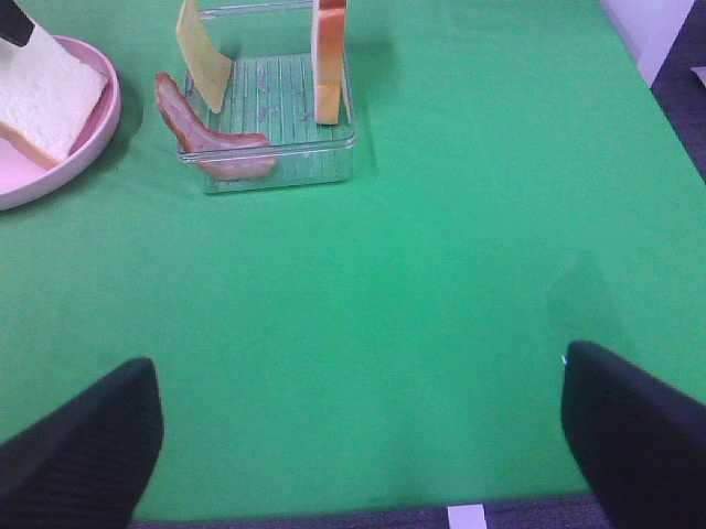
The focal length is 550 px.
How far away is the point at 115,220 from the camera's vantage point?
1.397 feet

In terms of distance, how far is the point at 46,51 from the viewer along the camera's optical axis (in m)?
0.468

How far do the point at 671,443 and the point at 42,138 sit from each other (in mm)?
488

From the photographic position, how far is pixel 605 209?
41.8 cm

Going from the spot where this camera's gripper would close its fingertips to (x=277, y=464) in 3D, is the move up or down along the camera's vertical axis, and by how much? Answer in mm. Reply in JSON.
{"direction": "down", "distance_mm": 95}

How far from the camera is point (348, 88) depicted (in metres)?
0.469

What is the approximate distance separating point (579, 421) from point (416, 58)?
0.471 meters

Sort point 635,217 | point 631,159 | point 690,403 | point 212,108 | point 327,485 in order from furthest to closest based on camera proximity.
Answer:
point 212,108 > point 631,159 > point 635,217 > point 327,485 > point 690,403

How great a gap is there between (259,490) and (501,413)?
0.147m

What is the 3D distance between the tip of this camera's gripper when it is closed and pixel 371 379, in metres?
0.232

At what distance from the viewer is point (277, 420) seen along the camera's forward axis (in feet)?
1.094

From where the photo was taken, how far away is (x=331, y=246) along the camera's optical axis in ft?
1.334

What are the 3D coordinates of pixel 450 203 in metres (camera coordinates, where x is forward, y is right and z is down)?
(0.427, 0.076, -0.032)

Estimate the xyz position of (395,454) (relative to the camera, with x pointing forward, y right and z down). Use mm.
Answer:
(320, 25, 121)

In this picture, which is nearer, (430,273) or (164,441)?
(164,441)

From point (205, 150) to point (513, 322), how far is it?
255 mm

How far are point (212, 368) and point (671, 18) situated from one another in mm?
589

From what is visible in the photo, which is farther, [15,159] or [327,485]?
[15,159]

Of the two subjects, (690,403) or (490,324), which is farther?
(490,324)

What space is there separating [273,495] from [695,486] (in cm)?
27.0

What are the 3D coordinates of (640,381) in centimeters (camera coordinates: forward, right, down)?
(9.7, 5.0, 2.4)

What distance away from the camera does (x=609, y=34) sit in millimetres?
543

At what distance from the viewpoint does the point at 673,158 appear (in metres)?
0.447

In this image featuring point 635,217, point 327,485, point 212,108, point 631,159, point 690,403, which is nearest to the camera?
point 690,403

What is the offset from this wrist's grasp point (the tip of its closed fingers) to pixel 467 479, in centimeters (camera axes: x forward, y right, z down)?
(19.1, 6.4, 10.1)

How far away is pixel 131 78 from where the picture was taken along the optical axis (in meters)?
0.526

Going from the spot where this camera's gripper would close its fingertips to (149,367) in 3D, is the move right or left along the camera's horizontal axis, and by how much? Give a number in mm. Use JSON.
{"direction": "left", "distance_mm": 42}
